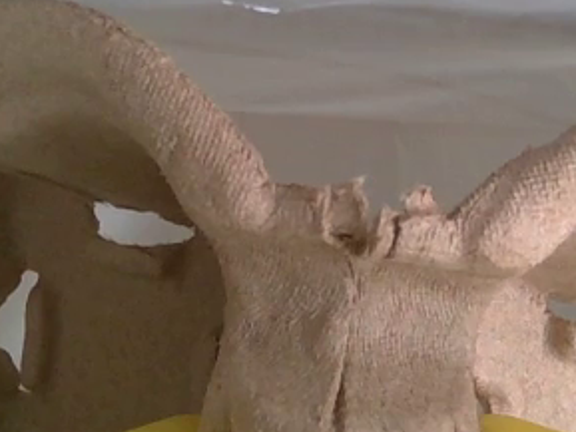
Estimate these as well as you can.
Q: What is the distance between the camera and the surface at (509, 399)?
a) 1.5 cm
b) 11.2 cm
c) 3.0 cm
d) 5.8 cm
A: b
Q: Please determine whether the surface at (547, 204) is closer to the camera than the surface at (509, 337).
a) No
b) Yes
A: b
Q: Given the surface at (291, 235) and the surface at (142, 389), return the one closer to the camera.
a) the surface at (291, 235)
b) the surface at (142, 389)
A: a
Q: How far does the camera sit from the surface at (168, 140)?
a) 16.3 cm
b) 3.6 cm
c) 7.7 cm
A: c
Q: What depth does the camera see the surface at (288, 331) at?
a) 7.7 cm
b) 12.2 cm
A: a
Q: Tell me the distance between the surface at (142, 389) and the surface at (547, 204).
a) 11.1 cm
b) 17.2 cm
c) 7.1 cm
A: c
